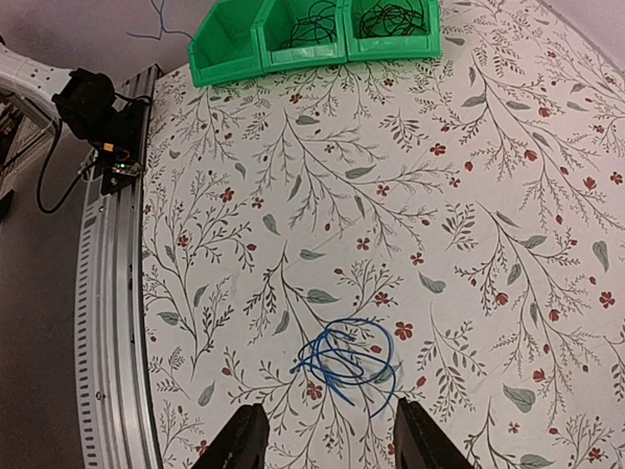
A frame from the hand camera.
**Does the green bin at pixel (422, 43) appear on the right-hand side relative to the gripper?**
Yes

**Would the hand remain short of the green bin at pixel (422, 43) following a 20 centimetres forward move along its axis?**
Yes

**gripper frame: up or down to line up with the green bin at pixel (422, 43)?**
Up

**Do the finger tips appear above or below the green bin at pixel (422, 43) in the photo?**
Below

